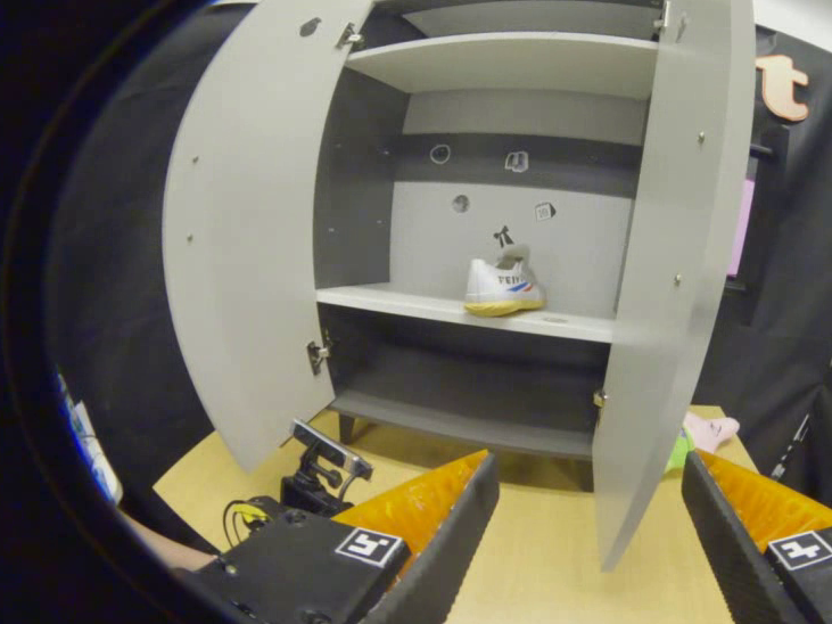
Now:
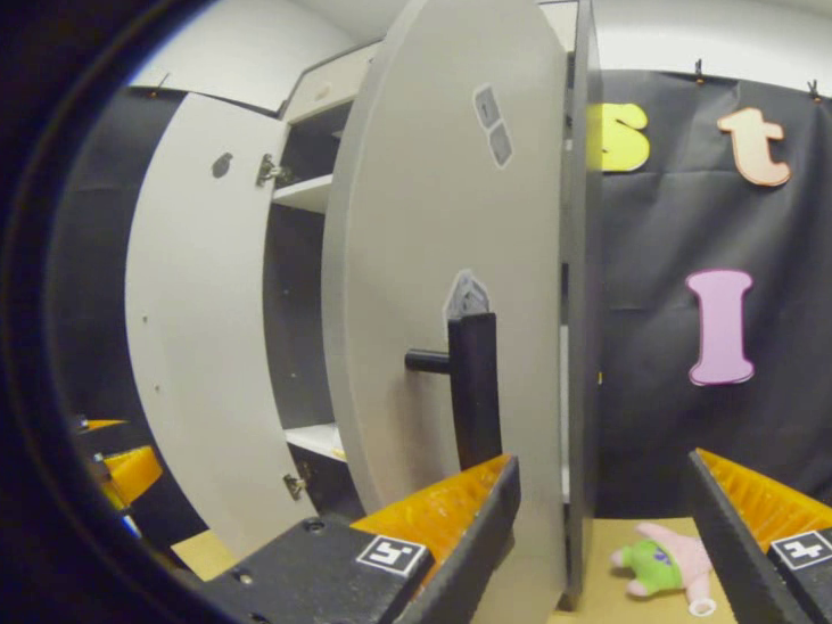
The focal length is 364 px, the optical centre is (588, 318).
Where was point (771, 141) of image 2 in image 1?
[796, 85]
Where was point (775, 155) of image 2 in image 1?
[798, 96]
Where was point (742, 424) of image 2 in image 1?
[736, 320]
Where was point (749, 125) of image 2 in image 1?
[779, 68]
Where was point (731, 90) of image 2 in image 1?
[768, 37]
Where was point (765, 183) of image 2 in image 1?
[785, 117]
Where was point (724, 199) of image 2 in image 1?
hidden
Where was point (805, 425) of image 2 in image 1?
[788, 332]
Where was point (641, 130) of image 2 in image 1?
hidden
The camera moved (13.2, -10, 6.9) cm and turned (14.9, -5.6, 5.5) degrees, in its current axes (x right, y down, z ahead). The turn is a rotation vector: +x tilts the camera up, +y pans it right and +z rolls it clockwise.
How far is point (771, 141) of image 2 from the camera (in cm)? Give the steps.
Same point in image 1: (796, 85)
Lens distortion: too large to triangulate
Estimated depth ≈ 78.6 cm
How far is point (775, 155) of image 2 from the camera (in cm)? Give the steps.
Same point in image 1: (798, 96)
Lens distortion: too large to triangulate
Estimated depth ≈ 78.7 cm
